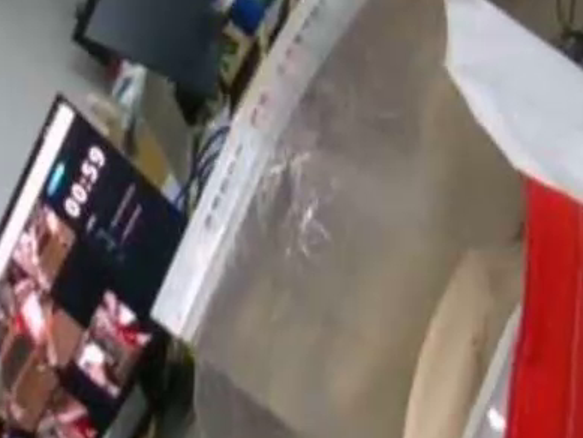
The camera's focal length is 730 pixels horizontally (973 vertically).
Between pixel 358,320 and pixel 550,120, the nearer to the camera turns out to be pixel 550,120.
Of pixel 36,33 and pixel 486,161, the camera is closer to pixel 486,161.
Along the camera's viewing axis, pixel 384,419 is fifty-eight centimetres out.
